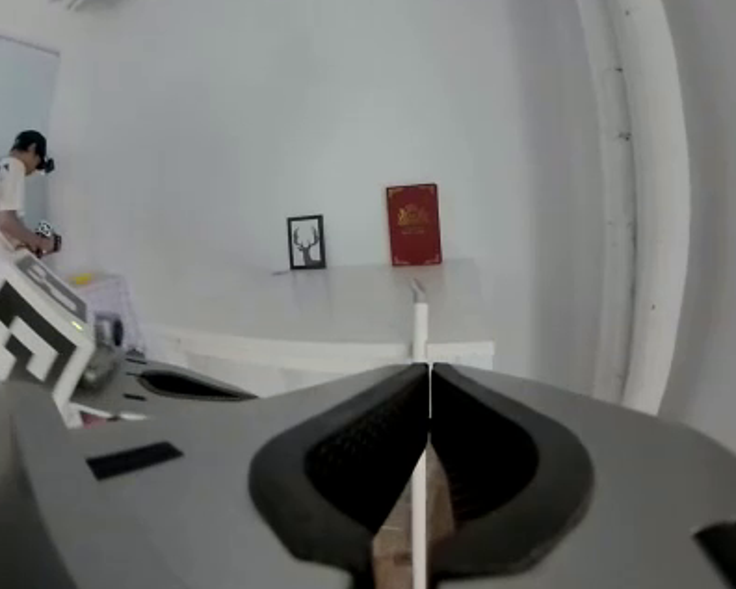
Q1. How far does the spot at pixel x=432, y=32 lie from the point of view of this shot?
A1. 69.0 centimetres.

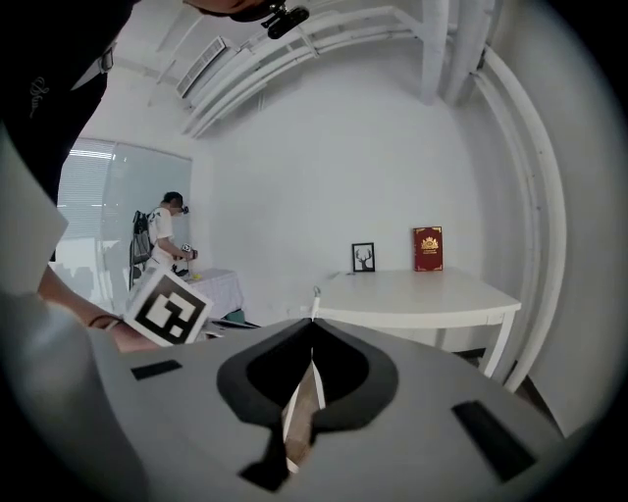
Q2. How far does the spot at pixel x=419, y=244 lie from the point of view of this shot?
A2. 80.4 centimetres.

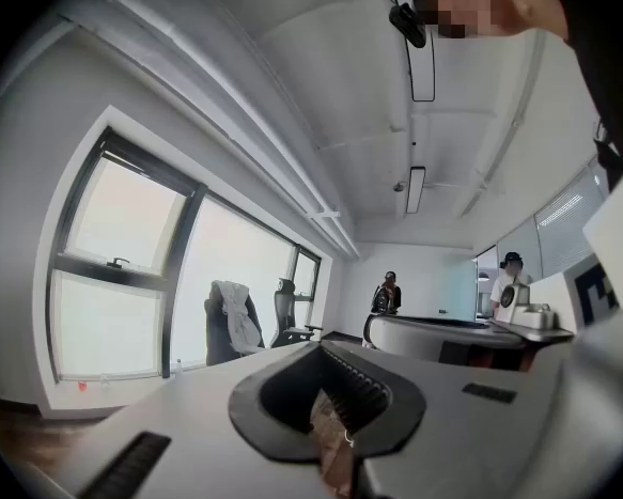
Q3. How far does the spot at pixel x=185, y=242 lie from the point of view of this shot?
A3. 112.4 centimetres.

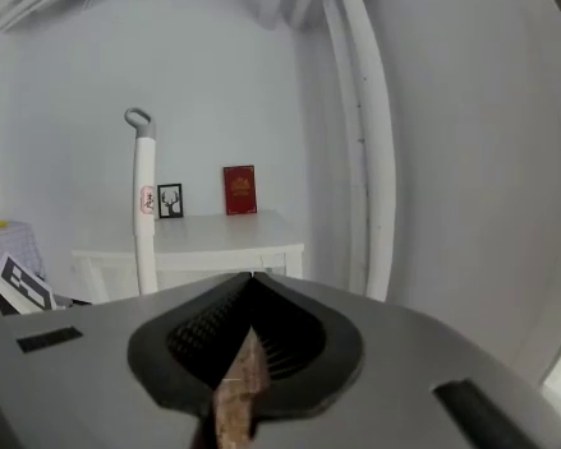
Q4. How far does the spot at pixel x=315, y=132 lie from the point of view of this shot?
A4. 105.5 centimetres.

